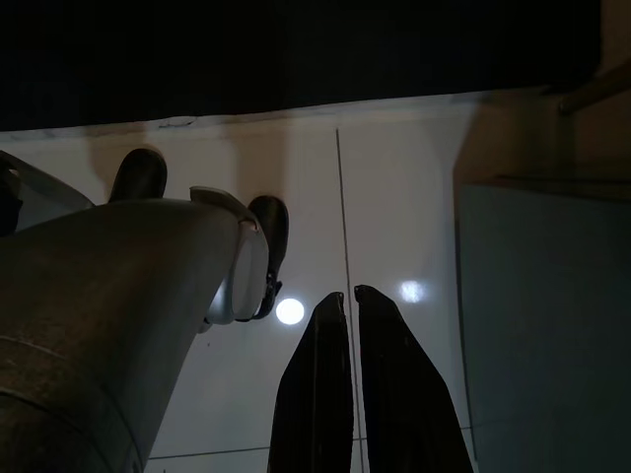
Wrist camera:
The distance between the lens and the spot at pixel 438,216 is 62.7 cm.
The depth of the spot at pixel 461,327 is 64.4 cm.
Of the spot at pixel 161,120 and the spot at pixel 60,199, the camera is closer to the spot at pixel 60,199.
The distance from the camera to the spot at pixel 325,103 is 60.5 cm.
